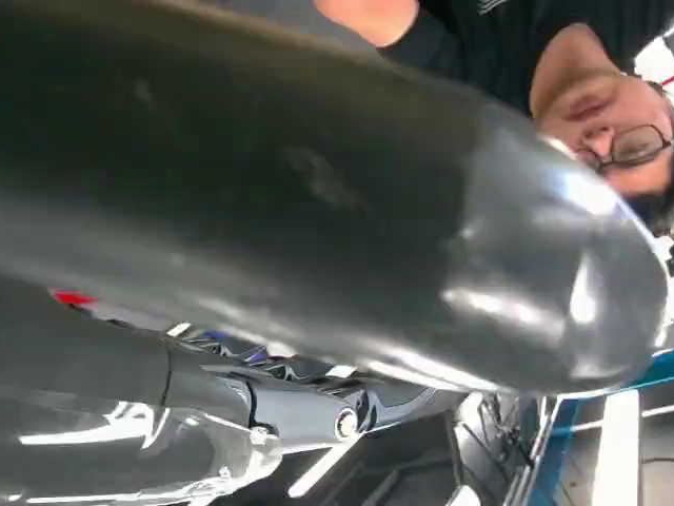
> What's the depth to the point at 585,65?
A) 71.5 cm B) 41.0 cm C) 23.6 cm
A) 71.5 cm
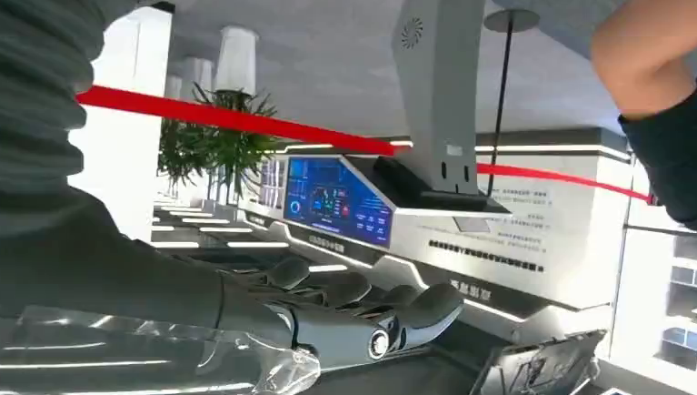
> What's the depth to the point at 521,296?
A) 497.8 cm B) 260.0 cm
A) 497.8 cm
